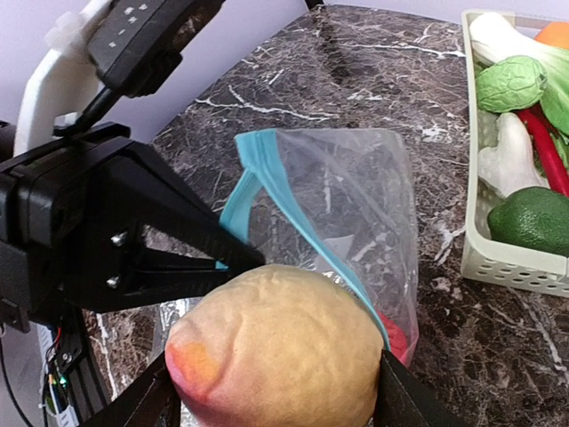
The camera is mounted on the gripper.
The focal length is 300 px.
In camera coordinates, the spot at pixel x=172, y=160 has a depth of 17.3 inches.
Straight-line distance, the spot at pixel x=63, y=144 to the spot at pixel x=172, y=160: 14.1 inches.
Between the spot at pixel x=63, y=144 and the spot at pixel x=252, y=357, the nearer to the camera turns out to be the spot at pixel x=252, y=357.
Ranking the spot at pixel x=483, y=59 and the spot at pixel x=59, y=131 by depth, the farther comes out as the spot at pixel x=483, y=59.
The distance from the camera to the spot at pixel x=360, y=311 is 3.5 inches.
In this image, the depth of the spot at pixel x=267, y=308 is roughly 3.2 inches.
